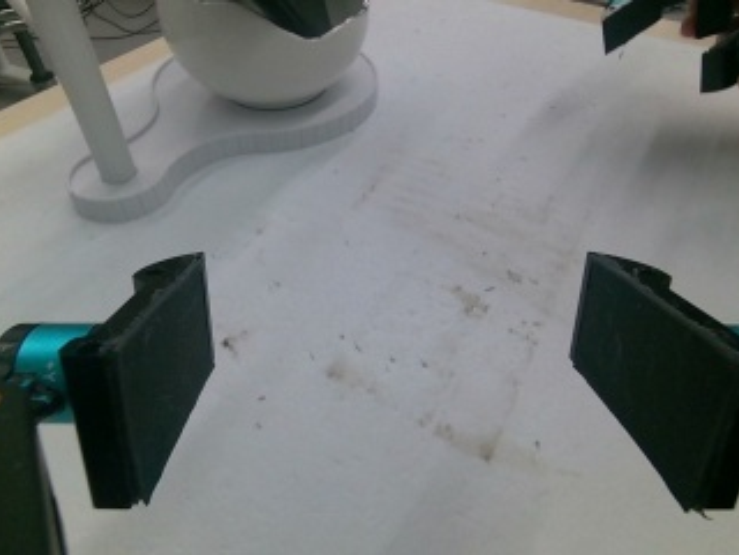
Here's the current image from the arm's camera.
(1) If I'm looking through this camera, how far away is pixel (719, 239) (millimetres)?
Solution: 290 mm
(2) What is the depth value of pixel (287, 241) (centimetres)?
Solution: 27 cm
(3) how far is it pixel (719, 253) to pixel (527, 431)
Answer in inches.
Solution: 7 in
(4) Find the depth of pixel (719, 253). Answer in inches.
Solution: 11 in
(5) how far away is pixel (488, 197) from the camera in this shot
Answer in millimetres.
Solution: 306 mm
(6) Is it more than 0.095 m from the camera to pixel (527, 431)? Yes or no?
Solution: yes
